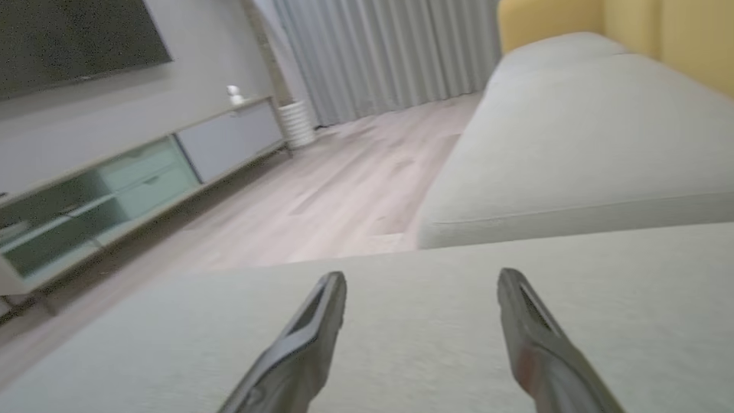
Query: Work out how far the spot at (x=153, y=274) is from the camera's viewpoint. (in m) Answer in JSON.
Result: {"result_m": 1.780}
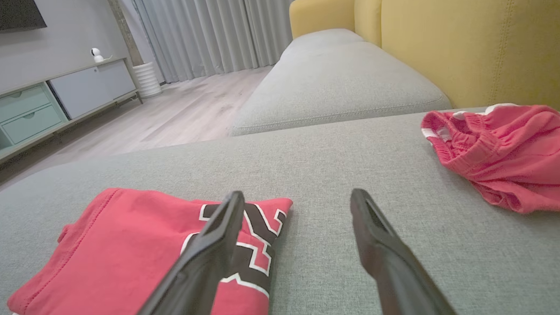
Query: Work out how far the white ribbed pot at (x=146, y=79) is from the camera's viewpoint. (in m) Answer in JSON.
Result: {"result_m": 3.206}
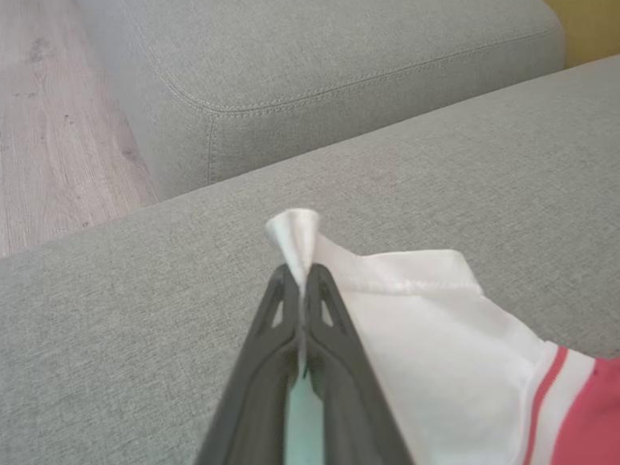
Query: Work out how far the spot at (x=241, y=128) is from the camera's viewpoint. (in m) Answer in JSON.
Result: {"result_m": 0.367}
